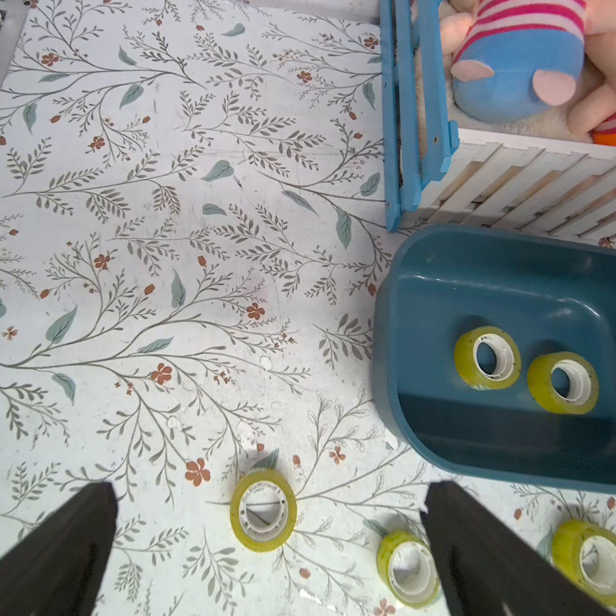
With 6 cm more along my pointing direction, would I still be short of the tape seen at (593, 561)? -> Yes.
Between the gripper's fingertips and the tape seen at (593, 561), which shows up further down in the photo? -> The tape seen at (593, 561).
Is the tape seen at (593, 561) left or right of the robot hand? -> Right.
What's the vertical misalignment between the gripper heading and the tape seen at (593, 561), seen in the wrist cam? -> Down: 19.7 cm.
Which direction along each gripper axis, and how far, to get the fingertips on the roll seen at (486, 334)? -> Right: 17.4 cm, down: 6.4 cm, forward: 18.5 cm.
